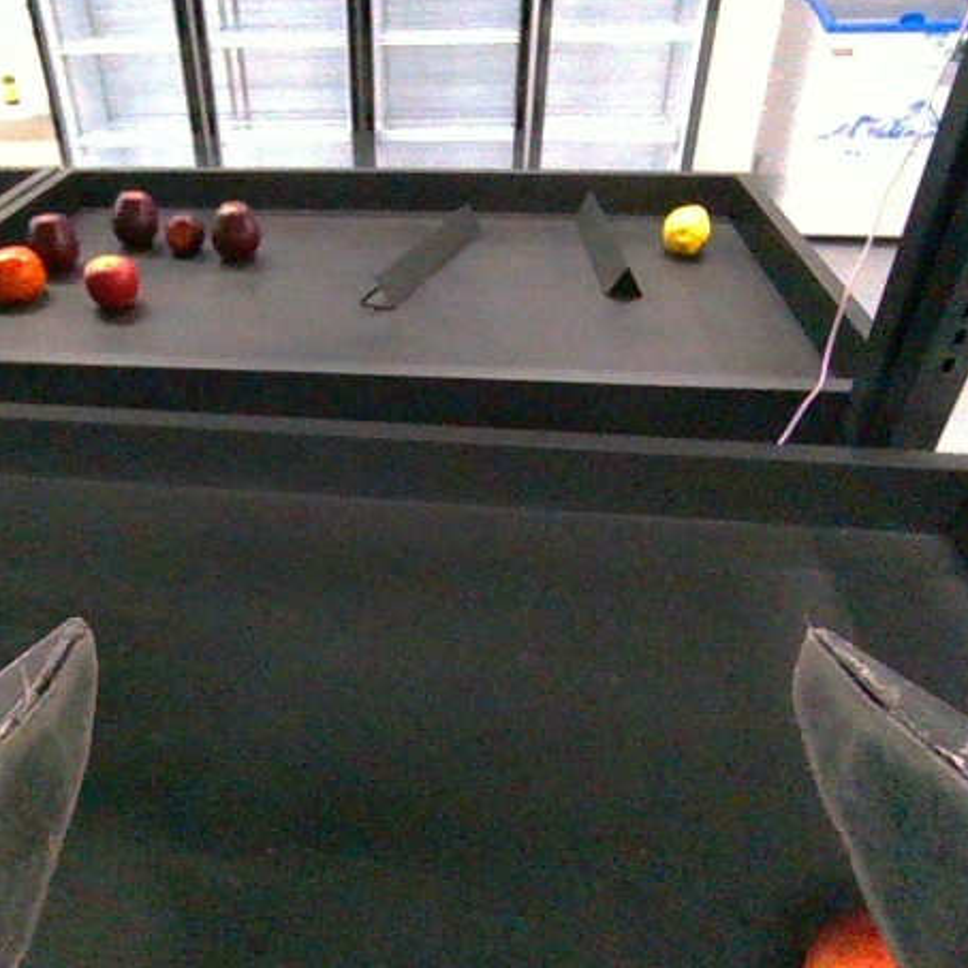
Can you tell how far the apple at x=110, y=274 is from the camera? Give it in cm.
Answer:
Somewhere near 118.6 centimetres.
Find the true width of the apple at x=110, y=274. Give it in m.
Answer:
It measures about 0.074 metres.
